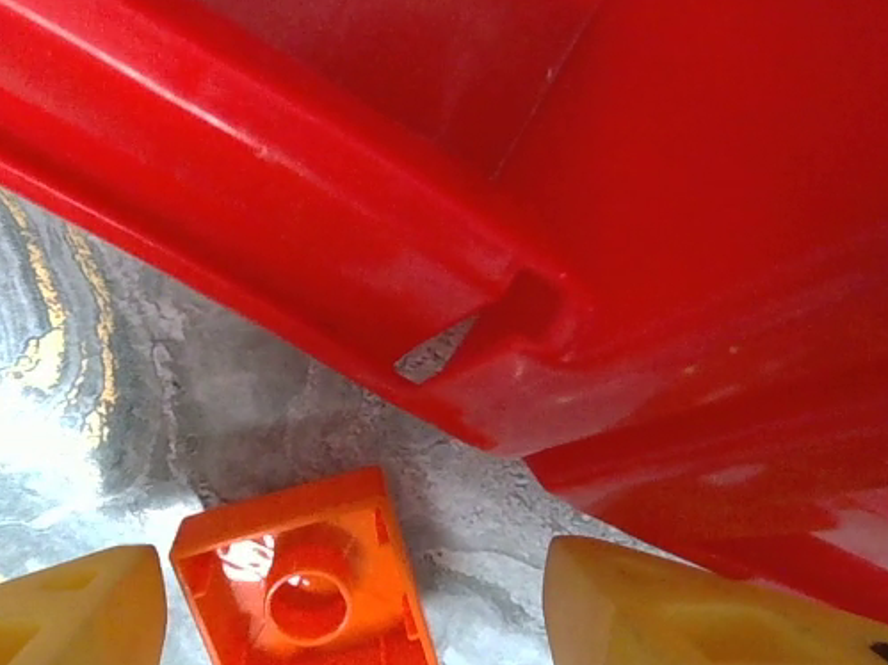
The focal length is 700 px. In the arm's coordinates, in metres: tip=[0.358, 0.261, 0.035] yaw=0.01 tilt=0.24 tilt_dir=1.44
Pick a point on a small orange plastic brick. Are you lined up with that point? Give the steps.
Small orange plastic brick: pixel (296, 576)
Spot straight below the gripper: (352, 532)
Gap right in the picture: about -0.009 m
Gap up in the picture: about -0.008 m
Picture right, in the arm's axes = (cos(yaw), sin(yaw)) = (cos(0.01), sin(0.01)) = (1.000, 0.010)
Picture up, in the arm's axes = (-sin(yaw), cos(yaw)) = (-0.010, 1.000)
Move = gap right * picture right + gap up * picture up = -0.009 * (1.000, 0.010) + (-0.008) * (-0.010, 1.000) = (-0.009, -0.008) m
Goal = tip + move = (0.358, 0.261) + (-0.009, -0.008) = (0.349, 0.253) m
Distance to move = sqrt((-0.009)^2 + (-0.008)^2) = 0.012 m
Lined up (within 0.02 m)? 0.012 < 0.02, so yes
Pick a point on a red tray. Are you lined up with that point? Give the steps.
Red tray: pixel (548, 155)
Spot straight below the gripper: (352, 532)
Gap right in the picture: about 0.024 m
Gap up in the picture: about 0.055 m
Picture right, in the arm's axes = (cos(yaw), sin(yaw)) = (cos(0.01), sin(0.01)) = (1.000, 0.010)
Picture up, in the arm's axes = (-sin(yaw), cos(yaw)) = (-0.010, 1.000)
Move = gap right * picture right + gap up * picture up = 0.024 * (1.000, 0.010) + 0.055 * (-0.010, 1.000) = (0.023, 0.055) m
Goal = tip + move = (0.358, 0.261) + (0.023, 0.055) = (0.381, 0.316) m
Distance to move = sqrt(0.023^2 + 0.055^2) = 0.060 m
Lined up (within 0.02 m)? 0.060 >= 0.02, so no
